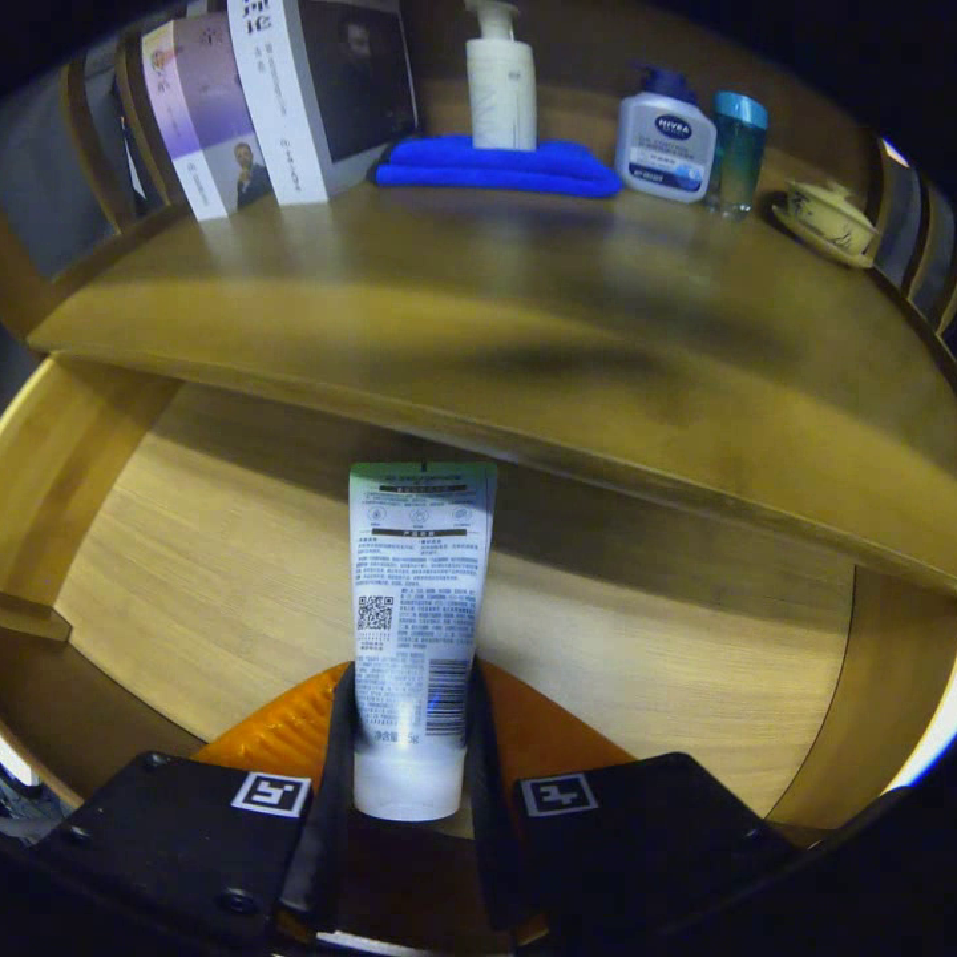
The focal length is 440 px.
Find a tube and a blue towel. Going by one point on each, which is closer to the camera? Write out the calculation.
Tube: pixel (420, 653), depth ≈ 11.9 cm
Blue towel: pixel (427, 170), depth ≈ 17.8 cm
Depths: 11.9 < 17.8
Answer: tube
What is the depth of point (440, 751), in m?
0.109
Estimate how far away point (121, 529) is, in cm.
22.8
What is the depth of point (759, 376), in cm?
10.5
